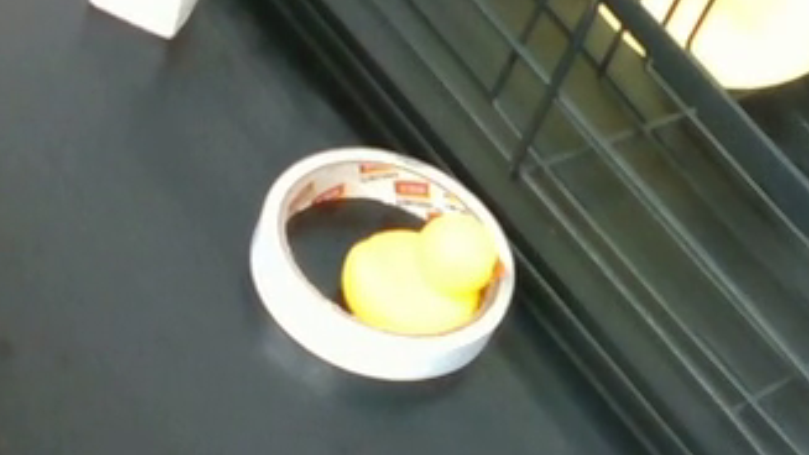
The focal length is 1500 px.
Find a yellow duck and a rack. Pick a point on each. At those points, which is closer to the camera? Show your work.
Yellow duck: pixel (411, 283), depth: about 52.3 cm
Rack: pixel (763, 273), depth: about 63.2 cm
Comparison: 52.3 < 63.2
Closer: yellow duck
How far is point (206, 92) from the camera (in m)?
0.57
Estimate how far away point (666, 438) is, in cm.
55.3
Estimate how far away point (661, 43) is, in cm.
49.5
